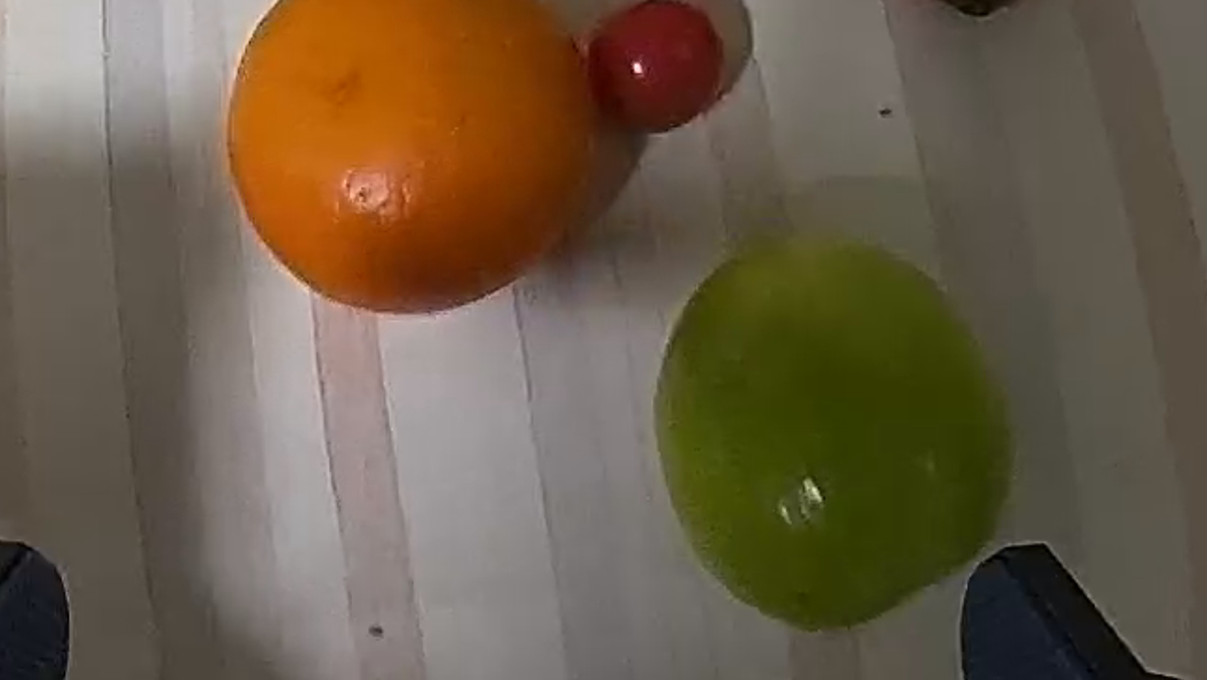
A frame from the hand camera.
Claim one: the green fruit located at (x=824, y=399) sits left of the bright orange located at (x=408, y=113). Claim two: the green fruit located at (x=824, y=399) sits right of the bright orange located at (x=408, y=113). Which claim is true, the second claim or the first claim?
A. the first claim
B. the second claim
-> B
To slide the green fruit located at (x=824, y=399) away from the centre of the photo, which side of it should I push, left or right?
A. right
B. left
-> B
